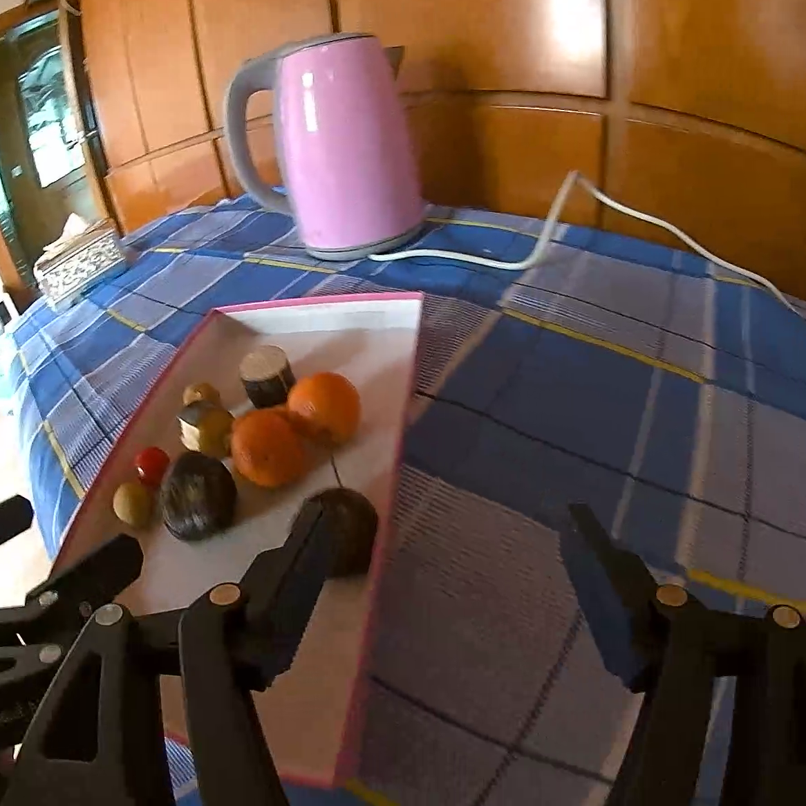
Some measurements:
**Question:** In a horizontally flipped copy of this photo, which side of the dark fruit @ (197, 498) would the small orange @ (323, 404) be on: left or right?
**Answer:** left

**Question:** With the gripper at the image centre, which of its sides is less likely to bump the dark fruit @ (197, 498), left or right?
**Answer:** right

